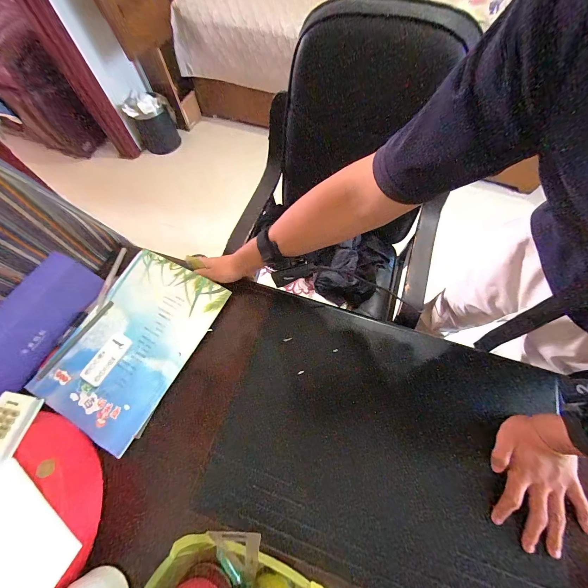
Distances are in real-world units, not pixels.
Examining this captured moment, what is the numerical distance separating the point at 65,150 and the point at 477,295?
6.639 ft

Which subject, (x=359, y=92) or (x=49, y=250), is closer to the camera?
(x=49, y=250)

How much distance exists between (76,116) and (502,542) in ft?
6.825

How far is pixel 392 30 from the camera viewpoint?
1.847 feet

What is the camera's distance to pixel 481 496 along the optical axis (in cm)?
37.1

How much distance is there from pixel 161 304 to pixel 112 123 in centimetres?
152.8

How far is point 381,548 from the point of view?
354mm

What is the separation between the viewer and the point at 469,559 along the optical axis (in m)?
0.346

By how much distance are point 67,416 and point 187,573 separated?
281mm

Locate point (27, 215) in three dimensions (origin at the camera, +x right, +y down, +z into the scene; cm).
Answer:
(-38.5, -11.3, 38.5)

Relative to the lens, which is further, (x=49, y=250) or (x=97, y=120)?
(x=97, y=120)

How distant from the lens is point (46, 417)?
0.398 meters

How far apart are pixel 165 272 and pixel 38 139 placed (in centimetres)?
155.0

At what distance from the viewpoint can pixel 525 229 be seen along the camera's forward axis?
0.434m

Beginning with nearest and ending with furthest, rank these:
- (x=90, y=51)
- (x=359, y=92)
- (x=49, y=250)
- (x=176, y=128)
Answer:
1. (x=49, y=250)
2. (x=359, y=92)
3. (x=90, y=51)
4. (x=176, y=128)

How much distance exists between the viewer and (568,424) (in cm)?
32.9

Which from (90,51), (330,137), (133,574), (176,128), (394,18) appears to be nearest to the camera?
(133,574)

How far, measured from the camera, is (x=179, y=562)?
30.7 centimetres

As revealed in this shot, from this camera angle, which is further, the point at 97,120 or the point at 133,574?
the point at 97,120

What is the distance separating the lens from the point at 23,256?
0.402 metres

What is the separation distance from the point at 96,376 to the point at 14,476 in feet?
0.453

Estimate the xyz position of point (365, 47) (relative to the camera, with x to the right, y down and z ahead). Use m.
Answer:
(0.157, -0.542, 0.586)

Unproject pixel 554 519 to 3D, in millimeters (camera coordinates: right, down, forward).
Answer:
(332, 287, 340)
